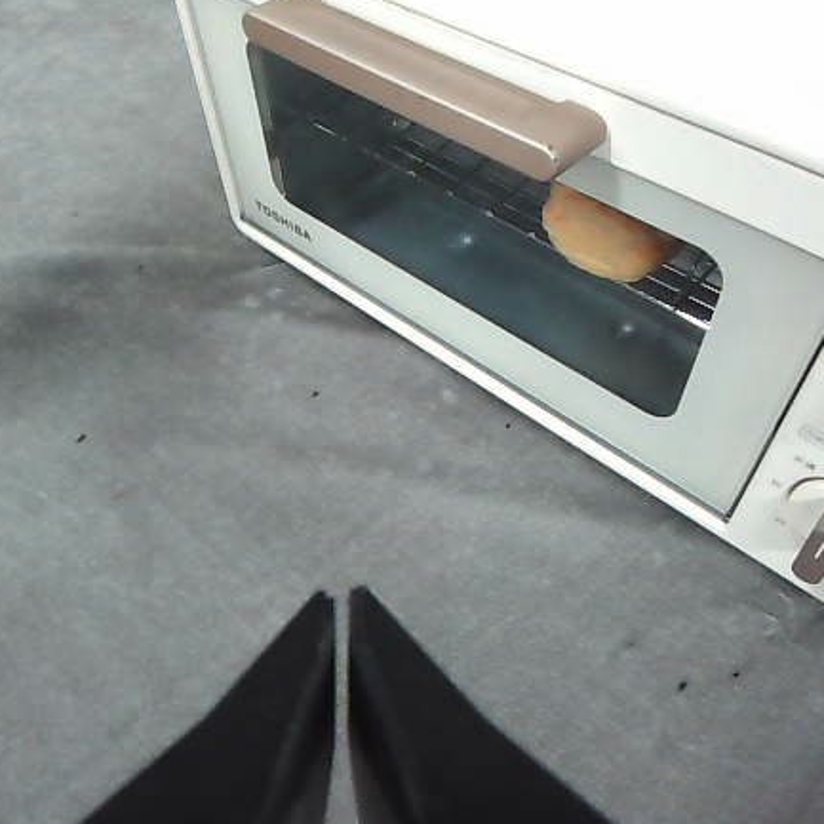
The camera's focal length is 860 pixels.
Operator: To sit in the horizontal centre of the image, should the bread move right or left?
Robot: left
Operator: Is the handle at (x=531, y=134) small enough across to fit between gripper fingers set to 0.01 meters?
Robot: no
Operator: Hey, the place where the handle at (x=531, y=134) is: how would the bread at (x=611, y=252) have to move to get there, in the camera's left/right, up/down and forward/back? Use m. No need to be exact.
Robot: left: 0.04, then up: 0.02, then back: 0.06
